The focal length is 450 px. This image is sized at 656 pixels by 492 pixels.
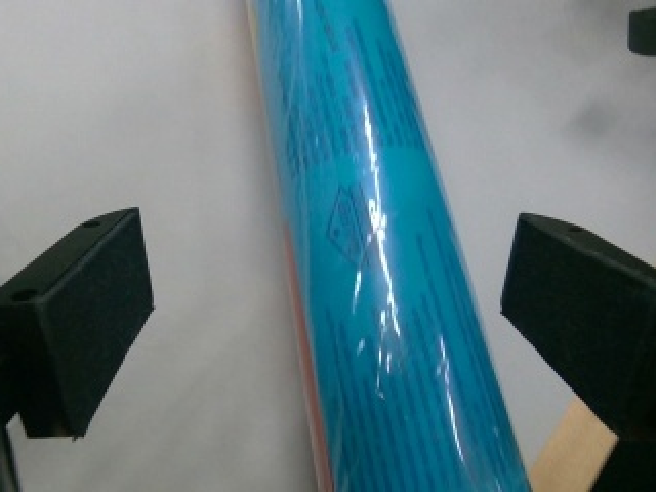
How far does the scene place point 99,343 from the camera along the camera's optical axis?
0.251 feet

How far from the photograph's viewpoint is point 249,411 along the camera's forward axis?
0.529 feet

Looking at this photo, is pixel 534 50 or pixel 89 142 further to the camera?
pixel 534 50

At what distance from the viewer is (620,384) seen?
75mm

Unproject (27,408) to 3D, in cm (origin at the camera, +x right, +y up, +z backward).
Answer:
(-4.7, -2.6, -6.7)

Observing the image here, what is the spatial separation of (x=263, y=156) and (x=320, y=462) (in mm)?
124

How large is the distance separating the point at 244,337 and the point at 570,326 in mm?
114

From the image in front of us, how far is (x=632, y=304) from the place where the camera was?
7.2 centimetres

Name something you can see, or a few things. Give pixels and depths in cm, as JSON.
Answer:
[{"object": "blue tube", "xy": [376, 255], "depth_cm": 12.6}]

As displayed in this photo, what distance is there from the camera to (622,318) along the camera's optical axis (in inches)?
2.91

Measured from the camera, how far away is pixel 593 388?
3.16 inches

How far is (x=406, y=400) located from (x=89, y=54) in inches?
7.89

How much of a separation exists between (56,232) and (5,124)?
0.187ft

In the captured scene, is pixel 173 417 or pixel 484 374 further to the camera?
pixel 173 417

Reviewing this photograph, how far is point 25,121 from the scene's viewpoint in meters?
0.18

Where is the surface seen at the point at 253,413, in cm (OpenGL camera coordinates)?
(-2.8, -6.1, -16.1)

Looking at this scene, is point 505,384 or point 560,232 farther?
point 505,384

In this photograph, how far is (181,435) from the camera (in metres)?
0.15
